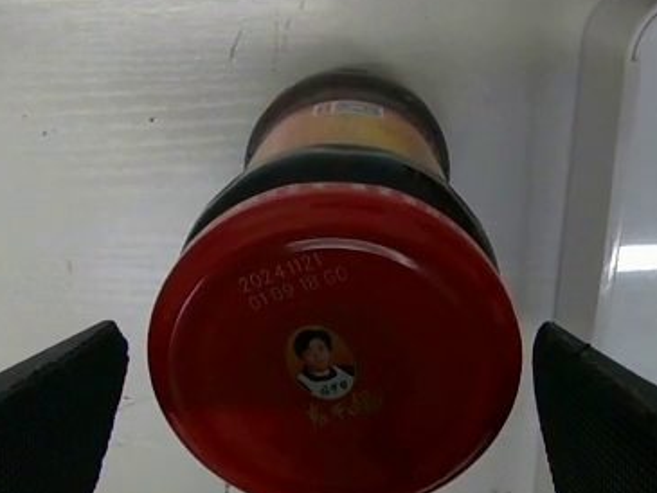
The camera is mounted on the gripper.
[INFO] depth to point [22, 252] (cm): 26.4
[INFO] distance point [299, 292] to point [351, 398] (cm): 2.3
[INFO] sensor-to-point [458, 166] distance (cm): 24.4
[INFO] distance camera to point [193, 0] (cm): 22.7
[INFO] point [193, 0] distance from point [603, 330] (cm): 18.6
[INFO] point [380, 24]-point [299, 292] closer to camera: point [299, 292]
